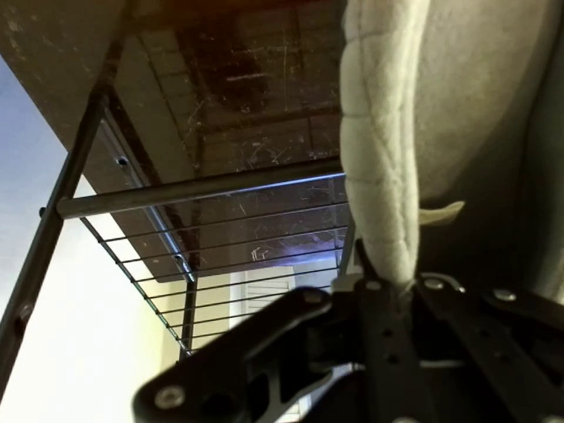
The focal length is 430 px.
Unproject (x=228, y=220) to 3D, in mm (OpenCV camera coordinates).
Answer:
(-68, 11, 556)

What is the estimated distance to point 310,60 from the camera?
401 mm

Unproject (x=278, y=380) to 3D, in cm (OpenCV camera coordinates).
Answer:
(-0.1, 4.2, 10.7)

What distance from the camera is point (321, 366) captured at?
0.400ft

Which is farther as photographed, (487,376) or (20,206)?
(20,206)

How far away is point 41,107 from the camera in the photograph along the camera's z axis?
425mm

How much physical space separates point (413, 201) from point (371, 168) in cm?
1.8

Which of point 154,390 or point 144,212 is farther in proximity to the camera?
point 144,212

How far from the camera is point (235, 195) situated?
0.531m

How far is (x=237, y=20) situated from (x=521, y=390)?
0.362m

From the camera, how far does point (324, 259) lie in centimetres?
63.9

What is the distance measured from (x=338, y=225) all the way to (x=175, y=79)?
28.4 cm

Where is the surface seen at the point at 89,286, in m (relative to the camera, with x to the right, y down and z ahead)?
(-0.393, 0.154, 0.901)

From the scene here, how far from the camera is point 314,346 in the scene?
11.9 centimetres

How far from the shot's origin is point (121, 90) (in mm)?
417

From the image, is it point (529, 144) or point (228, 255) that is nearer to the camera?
point (529, 144)

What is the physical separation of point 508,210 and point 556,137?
0.033 meters

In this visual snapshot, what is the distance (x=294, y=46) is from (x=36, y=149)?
0.639 meters

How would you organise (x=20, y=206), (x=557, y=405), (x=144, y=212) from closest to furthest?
(x=557, y=405) < (x=144, y=212) < (x=20, y=206)

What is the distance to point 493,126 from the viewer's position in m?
0.144

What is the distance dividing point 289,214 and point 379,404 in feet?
1.603

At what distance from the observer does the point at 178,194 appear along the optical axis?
1.020ft

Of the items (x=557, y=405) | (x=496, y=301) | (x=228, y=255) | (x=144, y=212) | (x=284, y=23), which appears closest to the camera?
(x=557, y=405)
